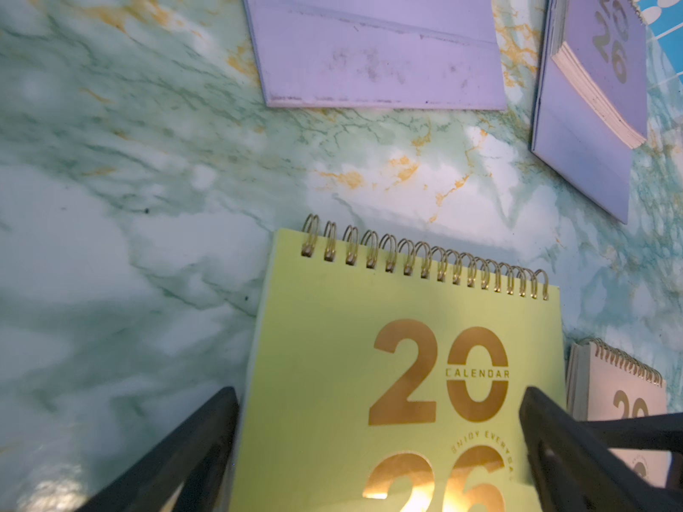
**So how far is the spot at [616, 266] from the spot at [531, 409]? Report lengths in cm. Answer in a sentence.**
Going straight from the spot at [616, 266] to the spot at [531, 409] covers 24.8 cm.

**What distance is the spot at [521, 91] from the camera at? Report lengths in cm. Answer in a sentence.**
The distance between the lens and the spot at [521, 91] is 18.6 cm.

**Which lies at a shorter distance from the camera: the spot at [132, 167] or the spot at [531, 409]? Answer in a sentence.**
Looking at the spot at [132, 167] and the spot at [531, 409], what sits nearer the lens is the spot at [531, 409].

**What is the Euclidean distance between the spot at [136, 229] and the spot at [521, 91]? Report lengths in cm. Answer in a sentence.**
Measured point to point, the spot at [136, 229] and the spot at [521, 91] are 23.5 cm apart.

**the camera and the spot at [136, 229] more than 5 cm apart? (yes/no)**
yes

